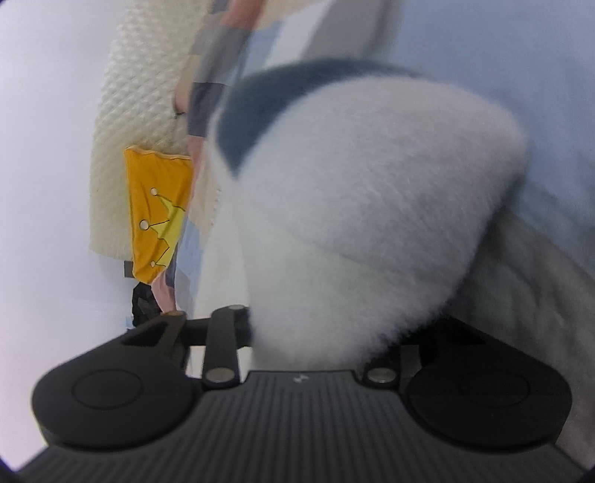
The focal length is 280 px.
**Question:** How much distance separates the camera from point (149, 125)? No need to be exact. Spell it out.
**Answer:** ninety-two centimetres

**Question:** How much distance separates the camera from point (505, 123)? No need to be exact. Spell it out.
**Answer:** eight centimetres

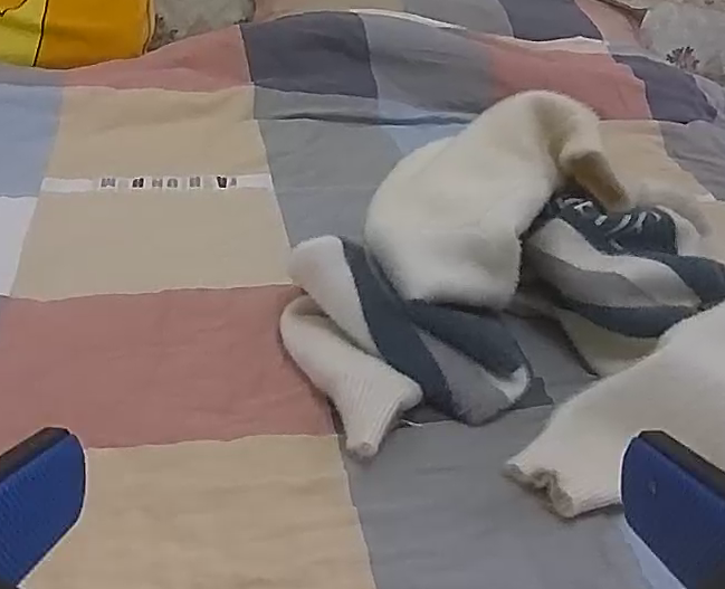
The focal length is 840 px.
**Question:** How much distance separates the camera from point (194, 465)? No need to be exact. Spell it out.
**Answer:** forty-nine centimetres

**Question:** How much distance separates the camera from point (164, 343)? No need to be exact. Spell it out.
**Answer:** fifty-nine centimetres

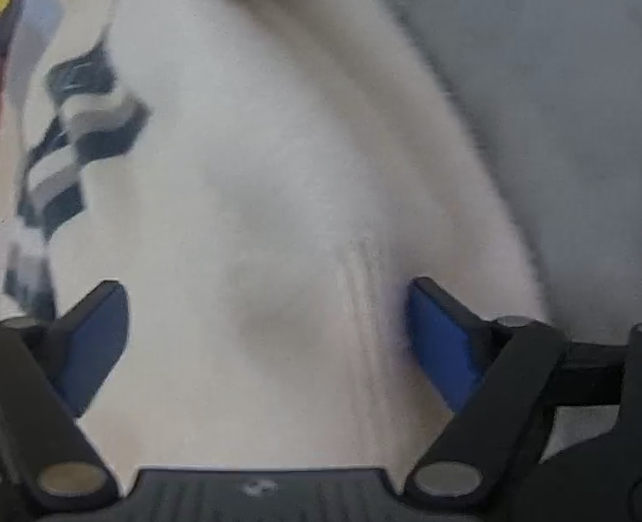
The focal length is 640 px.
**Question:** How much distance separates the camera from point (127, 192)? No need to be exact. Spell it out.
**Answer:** forty centimetres

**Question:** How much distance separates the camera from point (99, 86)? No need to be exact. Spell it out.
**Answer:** forty-eight centimetres

